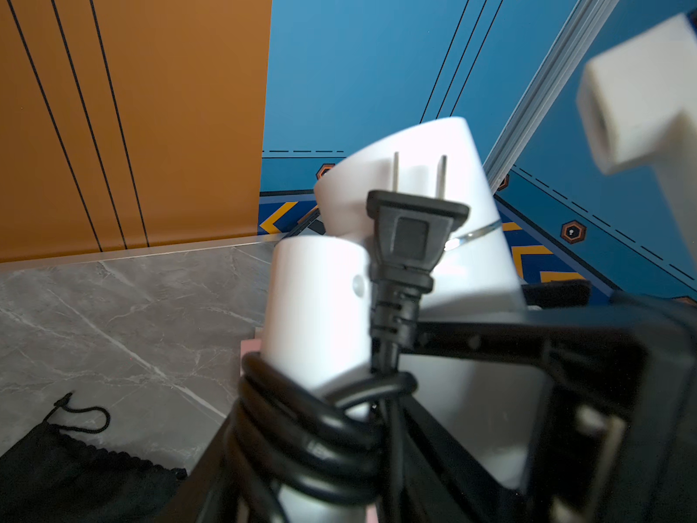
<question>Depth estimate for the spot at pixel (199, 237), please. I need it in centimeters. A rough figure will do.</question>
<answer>About 54 centimeters</answer>
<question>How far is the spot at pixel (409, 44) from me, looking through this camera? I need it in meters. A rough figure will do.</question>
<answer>About 0.49 meters</answer>
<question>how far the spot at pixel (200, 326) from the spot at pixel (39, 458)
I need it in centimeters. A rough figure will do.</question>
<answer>About 20 centimeters</answer>
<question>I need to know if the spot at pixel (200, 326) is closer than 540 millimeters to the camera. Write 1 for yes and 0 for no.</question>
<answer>1</answer>
